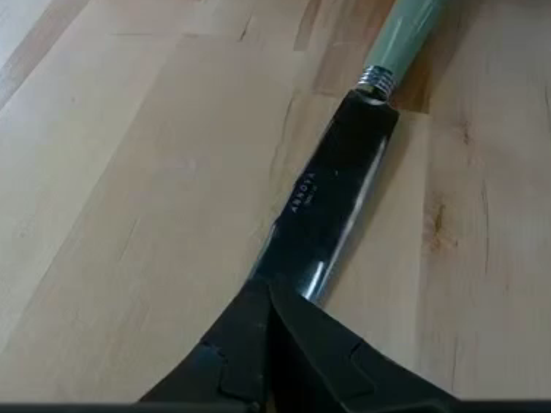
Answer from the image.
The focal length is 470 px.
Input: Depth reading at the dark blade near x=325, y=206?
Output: 12.4 cm
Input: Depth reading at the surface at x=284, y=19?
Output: 17.2 cm
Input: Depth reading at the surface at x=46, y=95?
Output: 15.0 cm
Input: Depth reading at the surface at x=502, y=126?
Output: 14.8 cm
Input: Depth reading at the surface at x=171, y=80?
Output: 15.1 cm
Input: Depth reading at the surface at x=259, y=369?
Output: 6.6 cm
